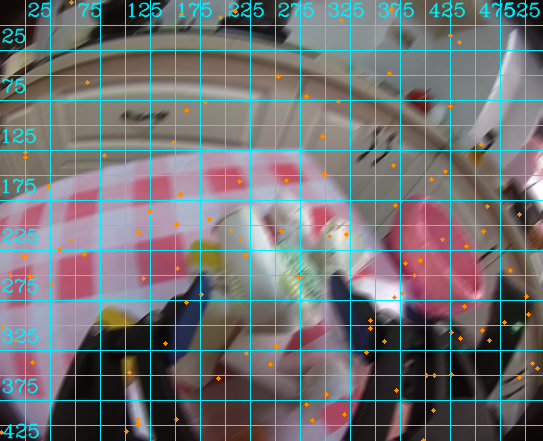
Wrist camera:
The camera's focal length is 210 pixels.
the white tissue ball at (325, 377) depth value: 137 mm.
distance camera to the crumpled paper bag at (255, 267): 126 mm.
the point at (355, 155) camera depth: 593 mm.
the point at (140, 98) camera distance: 365 mm.
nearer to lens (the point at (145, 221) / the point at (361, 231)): The point at (145, 221).
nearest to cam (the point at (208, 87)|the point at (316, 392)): The point at (316, 392).
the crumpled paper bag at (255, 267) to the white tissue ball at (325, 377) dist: 117 mm.
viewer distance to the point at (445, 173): 560 mm.
